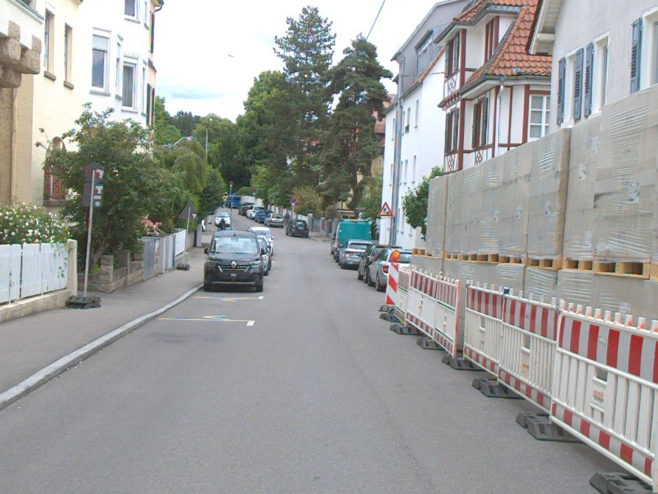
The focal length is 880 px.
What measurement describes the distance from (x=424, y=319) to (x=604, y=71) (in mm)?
8591

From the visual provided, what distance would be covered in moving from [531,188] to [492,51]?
23621 mm

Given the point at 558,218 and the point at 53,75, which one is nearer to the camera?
the point at 558,218

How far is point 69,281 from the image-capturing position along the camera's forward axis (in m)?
18.4

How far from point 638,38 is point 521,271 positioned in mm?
9545

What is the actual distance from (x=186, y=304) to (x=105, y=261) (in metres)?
2.43

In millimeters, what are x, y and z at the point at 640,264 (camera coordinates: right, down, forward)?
(2409, 128, 6906)

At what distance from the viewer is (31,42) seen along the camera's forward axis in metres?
18.1

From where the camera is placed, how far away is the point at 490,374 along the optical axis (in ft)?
37.0

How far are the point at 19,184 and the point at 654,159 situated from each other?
1844 cm

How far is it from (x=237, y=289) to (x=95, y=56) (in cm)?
942

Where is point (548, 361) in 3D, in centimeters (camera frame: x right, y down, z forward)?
(200, 99, 810)

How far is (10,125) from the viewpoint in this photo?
21.9 meters

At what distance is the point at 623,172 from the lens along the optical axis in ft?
23.1

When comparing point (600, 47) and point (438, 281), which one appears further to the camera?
point (600, 47)

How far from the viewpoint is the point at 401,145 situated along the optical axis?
53.0m

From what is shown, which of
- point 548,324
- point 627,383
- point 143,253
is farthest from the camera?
point 143,253

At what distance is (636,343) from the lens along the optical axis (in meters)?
6.08

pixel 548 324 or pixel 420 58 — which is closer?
pixel 548 324

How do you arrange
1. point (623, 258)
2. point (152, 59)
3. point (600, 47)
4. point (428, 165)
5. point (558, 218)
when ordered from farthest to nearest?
point (428, 165)
point (152, 59)
point (600, 47)
point (558, 218)
point (623, 258)

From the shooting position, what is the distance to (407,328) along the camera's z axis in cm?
1603

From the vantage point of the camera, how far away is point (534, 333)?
8.62m

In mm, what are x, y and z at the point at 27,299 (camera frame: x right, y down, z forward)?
(-5402, 890, 15666)
